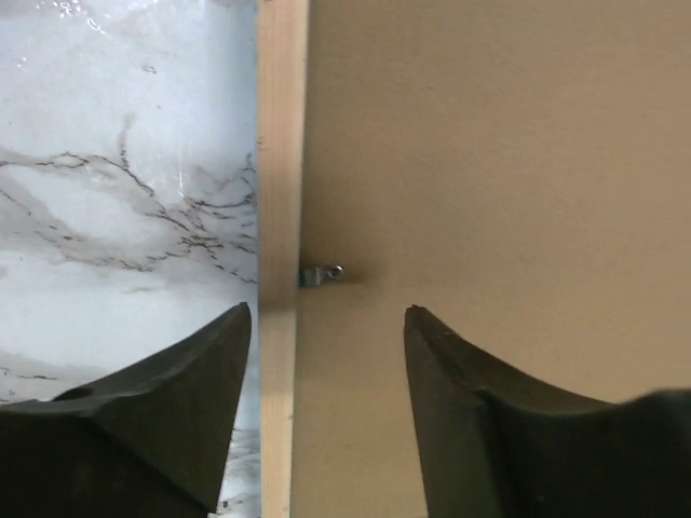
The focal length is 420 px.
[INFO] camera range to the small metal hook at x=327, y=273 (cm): 16.8
